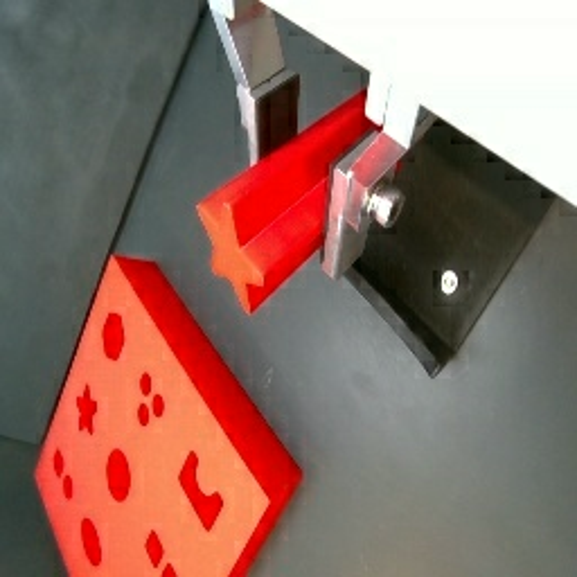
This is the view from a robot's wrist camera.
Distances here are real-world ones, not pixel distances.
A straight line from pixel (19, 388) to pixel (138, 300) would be 264mm long.
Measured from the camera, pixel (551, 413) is 200mm away.
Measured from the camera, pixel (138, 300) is 315mm away.
